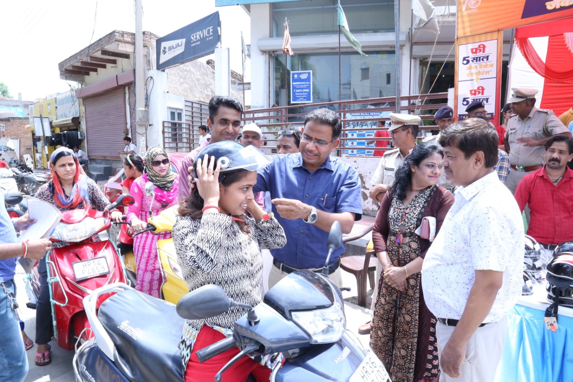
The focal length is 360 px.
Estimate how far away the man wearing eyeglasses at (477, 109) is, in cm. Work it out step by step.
Endpoints: (465, 111), (486, 111)
Actual size ≈ 25.8 cm
Apparent size = 486 − 465 = 21 px
Depth = focal length × actual size / apparent size = 360 × 25.8 / 21 = 442.3 cm
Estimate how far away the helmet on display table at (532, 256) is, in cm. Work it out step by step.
Endpoints: (532, 237), (531, 278)
Actual size ≈ 29.1 cm
Apparent size = √((532 − 531)² + (278 − 237)²) = 41 px
Depth = focal length × actual size / apparent size = 360 × 29.1 / 41 = 255.5 cm
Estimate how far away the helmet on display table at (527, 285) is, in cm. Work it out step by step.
Endpoints: (526, 272), (524, 295)
Actual size ≈ 15.6 cm
Apparent size = √((526 − 524)² + (295 − 272)²) = 23 px
Depth = focal length × actual size / apparent size = 360 × 15.6 / 23 = 244.2 cm
